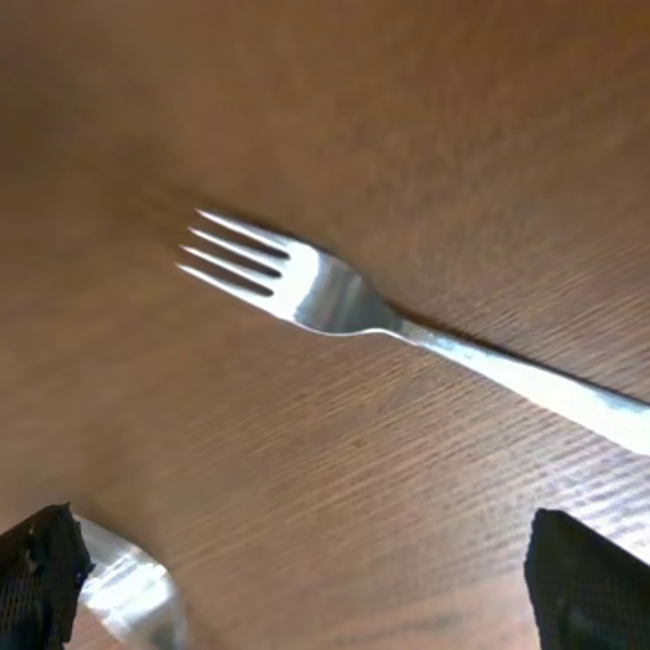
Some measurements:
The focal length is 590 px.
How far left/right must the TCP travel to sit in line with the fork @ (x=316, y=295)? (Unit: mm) Right by 6 millimeters.
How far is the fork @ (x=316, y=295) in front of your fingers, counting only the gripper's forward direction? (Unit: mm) ~113 millimeters.
